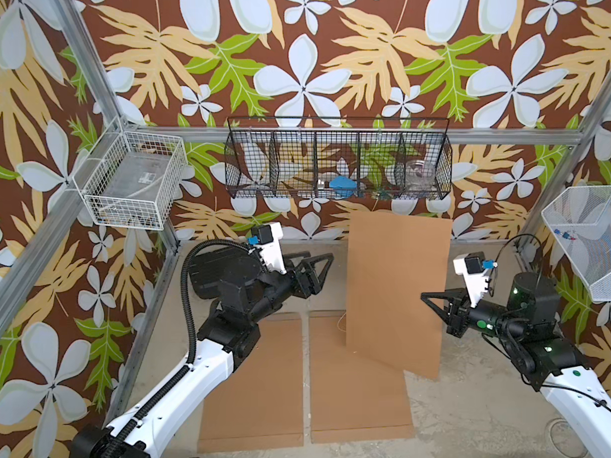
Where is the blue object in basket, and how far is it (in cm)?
(344, 187), 95.4 cm
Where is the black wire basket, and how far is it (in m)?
(348, 158), 1.011 m
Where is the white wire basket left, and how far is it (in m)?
(146, 167), 0.923 m
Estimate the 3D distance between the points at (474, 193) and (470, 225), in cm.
13.1
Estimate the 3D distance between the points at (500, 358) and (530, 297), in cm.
46.5
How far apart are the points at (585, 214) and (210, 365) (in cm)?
100.7
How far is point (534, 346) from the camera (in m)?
0.561
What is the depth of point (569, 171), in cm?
102.3
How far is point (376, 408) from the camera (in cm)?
88.9
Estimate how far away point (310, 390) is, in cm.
91.3
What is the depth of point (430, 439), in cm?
84.3
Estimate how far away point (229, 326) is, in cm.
59.5
